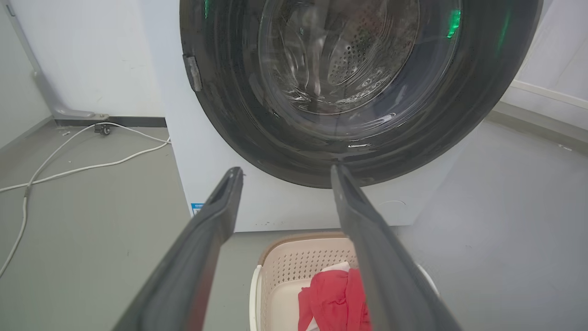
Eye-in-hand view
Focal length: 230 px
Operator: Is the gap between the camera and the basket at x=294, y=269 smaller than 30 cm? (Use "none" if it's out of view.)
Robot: No
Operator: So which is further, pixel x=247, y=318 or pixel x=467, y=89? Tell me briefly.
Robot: Measured from the camera, the farther of pixel x=247, y=318 and pixel x=467, y=89 is pixel x=247, y=318.
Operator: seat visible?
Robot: No
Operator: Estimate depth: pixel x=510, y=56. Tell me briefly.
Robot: The distance from the camera to pixel x=510, y=56 is 33.0 cm.
